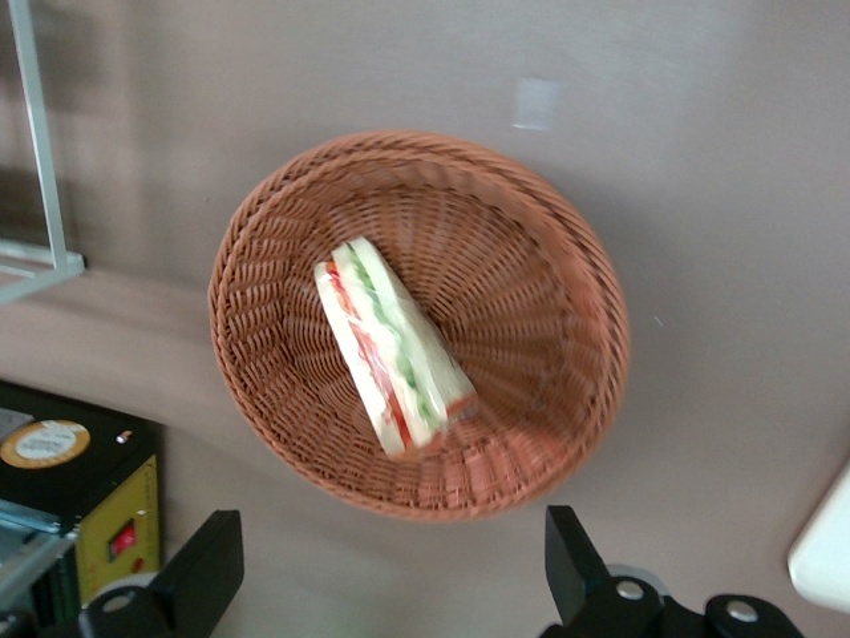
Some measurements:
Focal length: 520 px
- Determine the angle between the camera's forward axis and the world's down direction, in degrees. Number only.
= 24
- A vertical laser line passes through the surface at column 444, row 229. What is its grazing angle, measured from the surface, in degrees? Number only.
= 85
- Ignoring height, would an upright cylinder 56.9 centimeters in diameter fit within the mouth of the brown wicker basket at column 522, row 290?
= No
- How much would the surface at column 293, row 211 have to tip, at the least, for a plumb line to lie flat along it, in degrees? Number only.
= 27
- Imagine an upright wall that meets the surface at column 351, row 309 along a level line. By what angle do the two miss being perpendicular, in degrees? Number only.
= 39
